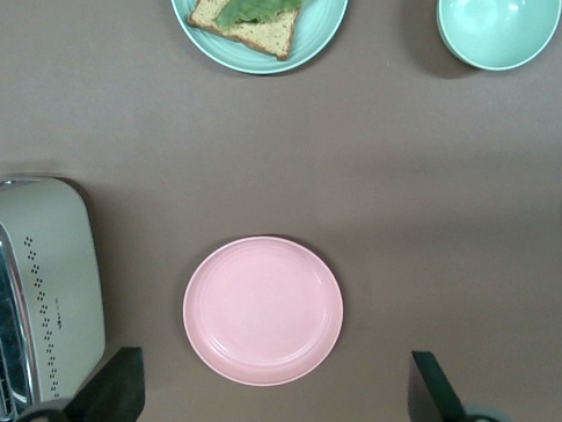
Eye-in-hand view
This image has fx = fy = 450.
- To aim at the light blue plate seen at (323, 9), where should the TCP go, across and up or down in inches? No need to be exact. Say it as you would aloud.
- one inch to the right, ten inches up
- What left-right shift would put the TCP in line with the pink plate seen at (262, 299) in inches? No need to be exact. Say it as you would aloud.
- two inches to the left
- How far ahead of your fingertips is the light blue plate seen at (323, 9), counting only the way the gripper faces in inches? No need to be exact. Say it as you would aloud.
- fourteen inches
